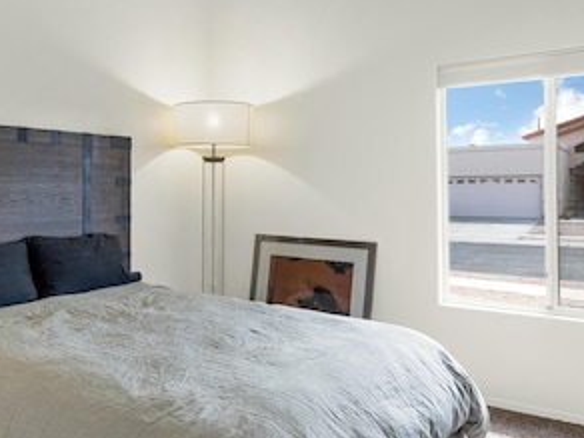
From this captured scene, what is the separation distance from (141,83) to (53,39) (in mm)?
729

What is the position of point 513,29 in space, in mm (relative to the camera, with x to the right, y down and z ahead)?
(1203, -1063, 3310)

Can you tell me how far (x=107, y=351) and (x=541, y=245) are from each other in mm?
2547

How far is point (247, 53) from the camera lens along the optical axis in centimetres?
415

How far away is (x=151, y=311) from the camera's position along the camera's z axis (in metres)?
2.61

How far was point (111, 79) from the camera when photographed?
349cm

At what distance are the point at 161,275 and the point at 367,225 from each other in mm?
1447

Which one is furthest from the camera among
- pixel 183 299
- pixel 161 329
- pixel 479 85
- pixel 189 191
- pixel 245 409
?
pixel 189 191

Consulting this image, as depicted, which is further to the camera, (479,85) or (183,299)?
(479,85)

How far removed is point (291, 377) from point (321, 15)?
9.20 feet

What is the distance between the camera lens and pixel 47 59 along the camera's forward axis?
3.06 meters

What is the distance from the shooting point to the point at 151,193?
383cm

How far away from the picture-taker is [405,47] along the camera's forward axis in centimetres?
358

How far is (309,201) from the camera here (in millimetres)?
3969

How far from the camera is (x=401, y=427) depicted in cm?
181

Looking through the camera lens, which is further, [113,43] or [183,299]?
[113,43]

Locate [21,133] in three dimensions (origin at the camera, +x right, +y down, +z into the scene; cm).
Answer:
(-148, -47, 290)

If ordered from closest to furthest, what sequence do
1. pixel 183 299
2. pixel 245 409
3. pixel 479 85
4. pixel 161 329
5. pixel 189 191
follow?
pixel 245 409
pixel 161 329
pixel 183 299
pixel 479 85
pixel 189 191

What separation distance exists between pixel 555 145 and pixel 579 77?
379 mm

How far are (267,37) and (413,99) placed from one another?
1.19 meters

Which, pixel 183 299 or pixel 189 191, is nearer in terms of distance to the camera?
pixel 183 299

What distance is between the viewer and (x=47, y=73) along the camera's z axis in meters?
3.07

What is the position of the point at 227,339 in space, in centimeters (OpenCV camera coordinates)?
(-26, 46, 220)
